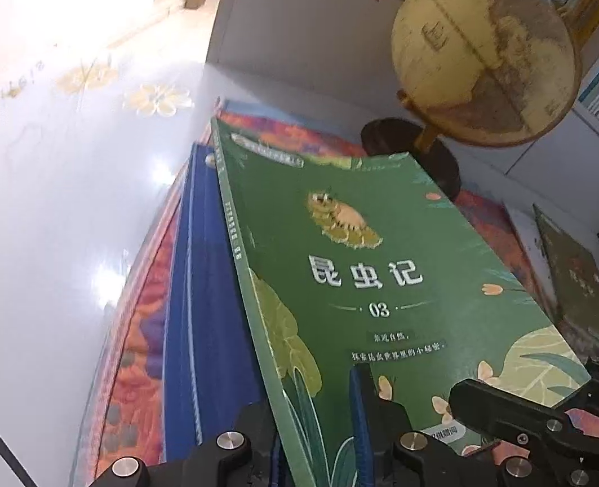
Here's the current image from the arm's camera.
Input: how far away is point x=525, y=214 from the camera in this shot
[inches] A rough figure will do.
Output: ~16 in.
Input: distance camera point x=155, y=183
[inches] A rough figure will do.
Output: ~10 in.
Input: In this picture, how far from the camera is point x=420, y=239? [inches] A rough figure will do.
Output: ~8 in.
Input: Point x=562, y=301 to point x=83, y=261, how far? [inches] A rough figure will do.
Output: ~18 in.
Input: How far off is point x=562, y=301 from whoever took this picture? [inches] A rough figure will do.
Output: ~12 in.
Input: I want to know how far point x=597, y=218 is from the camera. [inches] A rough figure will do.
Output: ~21 in.
